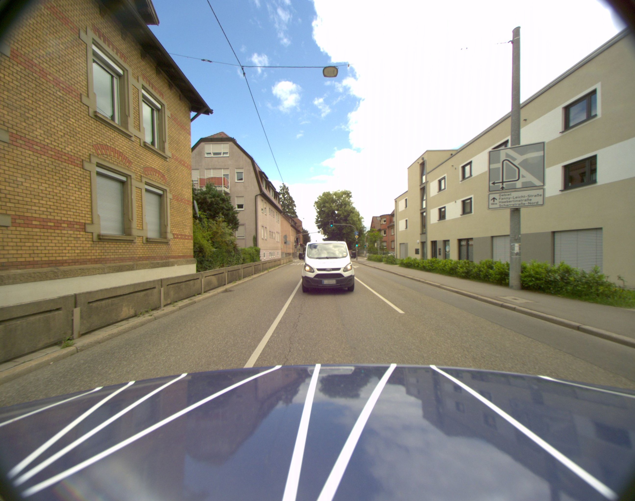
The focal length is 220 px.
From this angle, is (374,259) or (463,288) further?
(374,259)

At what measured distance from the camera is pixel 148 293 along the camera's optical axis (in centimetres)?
566

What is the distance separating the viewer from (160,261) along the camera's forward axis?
846cm

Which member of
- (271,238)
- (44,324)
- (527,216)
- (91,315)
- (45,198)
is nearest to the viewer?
(44,324)

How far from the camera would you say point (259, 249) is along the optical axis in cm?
2165

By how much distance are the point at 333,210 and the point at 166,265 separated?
48907 millimetres

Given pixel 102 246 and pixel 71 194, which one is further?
pixel 102 246

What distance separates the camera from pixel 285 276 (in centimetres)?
1548

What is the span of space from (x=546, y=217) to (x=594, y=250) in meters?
2.62

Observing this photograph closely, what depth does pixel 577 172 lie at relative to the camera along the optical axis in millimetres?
12268

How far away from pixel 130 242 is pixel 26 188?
262 cm

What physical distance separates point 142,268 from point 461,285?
12.7 metres

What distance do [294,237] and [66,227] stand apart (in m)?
46.5

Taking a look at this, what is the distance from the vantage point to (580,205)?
33.3ft

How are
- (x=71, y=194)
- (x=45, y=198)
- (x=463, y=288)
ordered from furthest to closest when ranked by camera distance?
1. (x=463, y=288)
2. (x=71, y=194)
3. (x=45, y=198)

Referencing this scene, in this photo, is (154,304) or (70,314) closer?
(70,314)

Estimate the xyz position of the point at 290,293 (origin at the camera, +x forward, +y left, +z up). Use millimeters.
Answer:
(8884, 1127, -1635)

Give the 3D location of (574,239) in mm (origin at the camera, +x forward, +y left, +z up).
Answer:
(10583, -12115, 645)

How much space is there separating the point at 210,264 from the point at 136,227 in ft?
17.2

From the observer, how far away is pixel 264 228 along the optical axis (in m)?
24.5

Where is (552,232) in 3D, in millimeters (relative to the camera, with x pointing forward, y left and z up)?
(11437, -11983, 1067)

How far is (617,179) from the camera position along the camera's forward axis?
8890 millimetres

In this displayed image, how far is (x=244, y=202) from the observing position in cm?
2232
